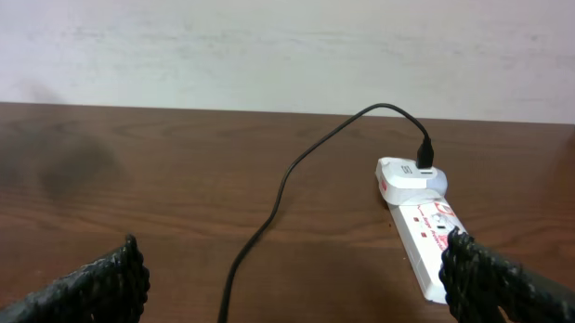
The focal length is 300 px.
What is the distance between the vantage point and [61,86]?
1.999ft

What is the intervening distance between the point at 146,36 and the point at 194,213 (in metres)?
0.382

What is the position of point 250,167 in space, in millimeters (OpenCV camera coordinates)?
(-54, 9, 444)

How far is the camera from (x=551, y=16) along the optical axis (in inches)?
20.10

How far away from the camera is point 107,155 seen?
465 mm

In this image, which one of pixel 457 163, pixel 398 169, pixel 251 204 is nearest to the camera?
pixel 398 169

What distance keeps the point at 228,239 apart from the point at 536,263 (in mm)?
315

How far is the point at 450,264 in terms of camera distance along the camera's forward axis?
8.8 cm

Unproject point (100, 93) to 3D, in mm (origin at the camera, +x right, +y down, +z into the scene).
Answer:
(-383, -140, 613)

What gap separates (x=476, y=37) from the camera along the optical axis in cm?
53.3

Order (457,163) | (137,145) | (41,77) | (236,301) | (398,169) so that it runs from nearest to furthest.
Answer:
(236,301) < (398,169) < (457,163) < (137,145) < (41,77)

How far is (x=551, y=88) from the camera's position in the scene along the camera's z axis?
57.5 centimetres

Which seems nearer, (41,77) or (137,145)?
(137,145)

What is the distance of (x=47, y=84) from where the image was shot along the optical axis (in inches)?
23.94

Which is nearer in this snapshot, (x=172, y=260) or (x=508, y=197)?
(x=172, y=260)

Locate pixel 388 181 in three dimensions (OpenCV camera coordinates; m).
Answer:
(0.112, 0.022, 0.334)

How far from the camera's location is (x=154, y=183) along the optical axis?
15.97 inches

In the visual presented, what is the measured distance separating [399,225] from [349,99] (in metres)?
0.336

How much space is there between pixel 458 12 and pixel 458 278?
57.4cm

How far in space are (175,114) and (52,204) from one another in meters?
0.285

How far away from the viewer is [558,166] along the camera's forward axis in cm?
45.9

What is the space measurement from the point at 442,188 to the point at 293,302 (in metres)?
0.203
